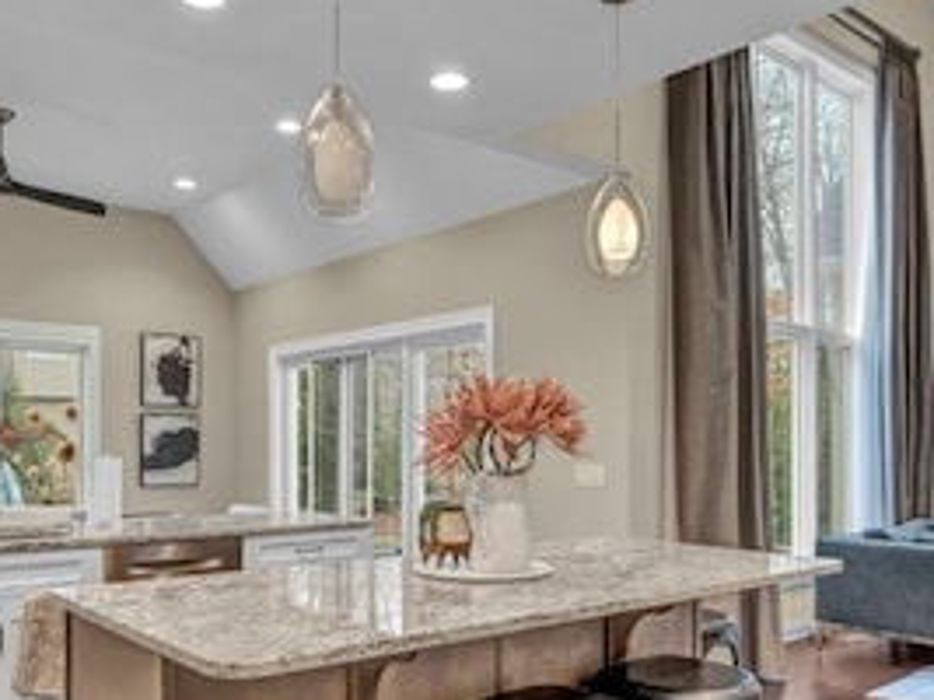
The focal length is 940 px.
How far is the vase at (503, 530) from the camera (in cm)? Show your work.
Edge pixels: (495, 474), (502, 574)
True span ≈ 26.2 cm
Span in the image = √((502 − 495)² + (574 − 474)²) = 100 px
Distance from the camera = focal length × true span ÷ span in the image = 940 × 26.2 ÷ 100 = 246.3 cm
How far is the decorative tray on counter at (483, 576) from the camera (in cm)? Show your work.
Edge pixels: (418, 576), (554, 571)
True span ≈ 35.9 cm
Span in the image = √((554 − 418)² + (576 − 571)²) = 136 px
Distance from the camera = focal length × true span ÷ span in the image = 940 × 35.9 ÷ 136 = 248.1 cm
